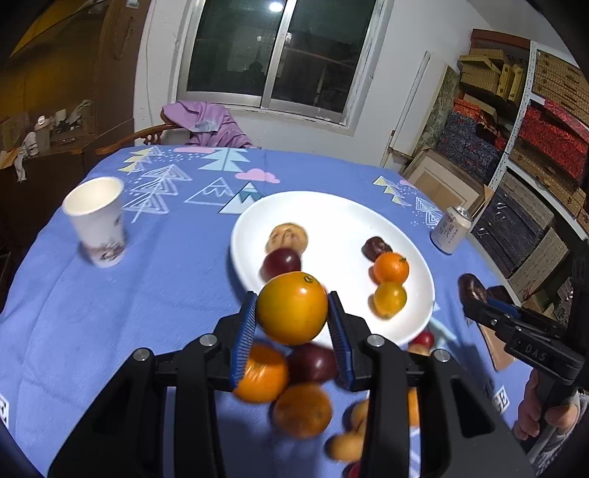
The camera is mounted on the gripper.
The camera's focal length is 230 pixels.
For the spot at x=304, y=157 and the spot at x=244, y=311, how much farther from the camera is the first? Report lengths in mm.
457
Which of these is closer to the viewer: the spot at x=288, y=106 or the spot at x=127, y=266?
spot at x=127, y=266
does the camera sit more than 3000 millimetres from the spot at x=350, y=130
nope
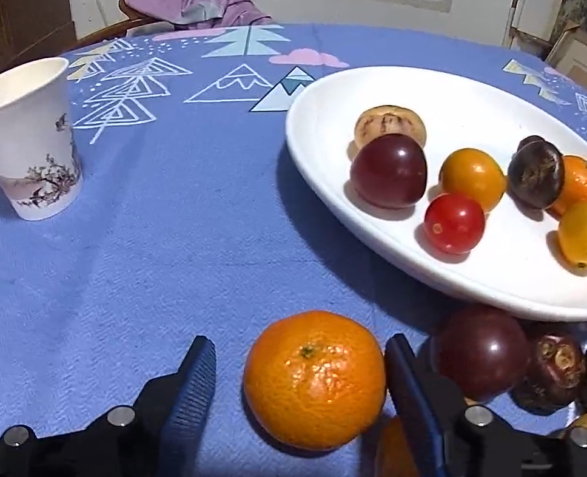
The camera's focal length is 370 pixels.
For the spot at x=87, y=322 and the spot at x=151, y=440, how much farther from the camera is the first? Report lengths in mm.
76
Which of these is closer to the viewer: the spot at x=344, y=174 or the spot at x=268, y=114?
spot at x=344, y=174
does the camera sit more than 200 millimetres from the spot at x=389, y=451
nope
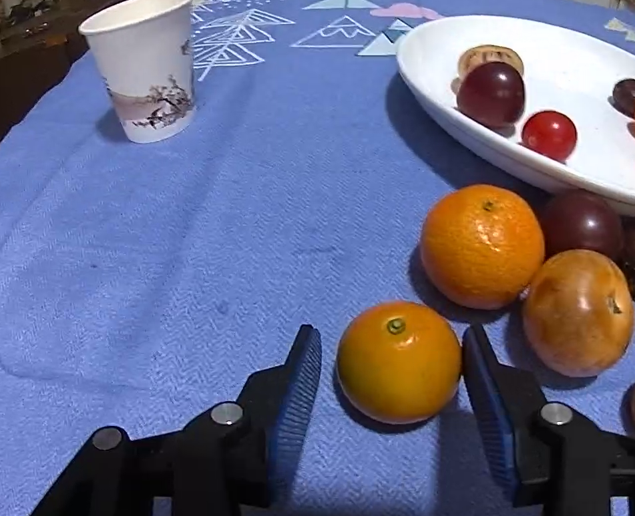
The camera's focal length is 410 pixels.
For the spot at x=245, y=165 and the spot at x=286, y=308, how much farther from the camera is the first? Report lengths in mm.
60
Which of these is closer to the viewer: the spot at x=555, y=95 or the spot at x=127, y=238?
spot at x=127, y=238
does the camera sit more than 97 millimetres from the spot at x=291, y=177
yep
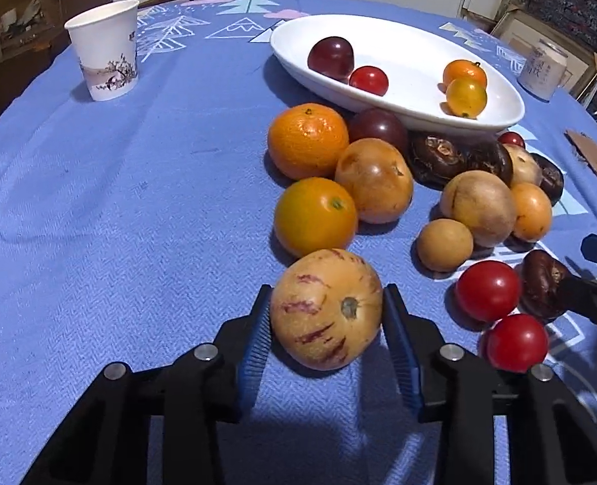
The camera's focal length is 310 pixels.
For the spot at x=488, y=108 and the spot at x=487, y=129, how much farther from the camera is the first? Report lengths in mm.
71
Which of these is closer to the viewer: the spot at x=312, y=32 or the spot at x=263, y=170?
spot at x=263, y=170
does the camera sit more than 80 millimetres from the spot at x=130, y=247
yep
